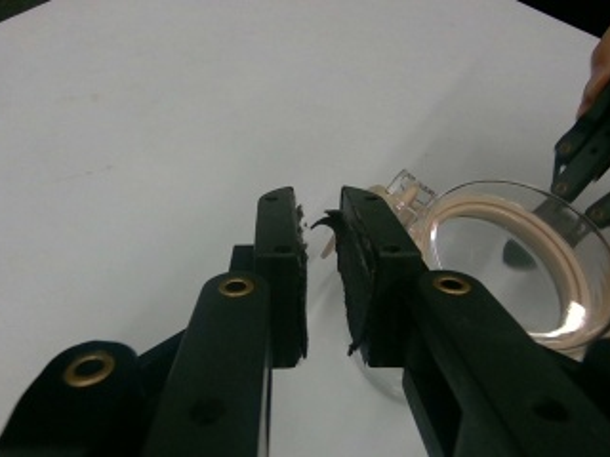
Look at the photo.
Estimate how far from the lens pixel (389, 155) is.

Around 0.331 m

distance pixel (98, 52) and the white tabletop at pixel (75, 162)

Around 0.120 m

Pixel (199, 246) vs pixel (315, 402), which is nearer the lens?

Pixel (315, 402)

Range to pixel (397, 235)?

Around 0.090 m

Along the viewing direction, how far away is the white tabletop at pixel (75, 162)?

Around 0.274 m

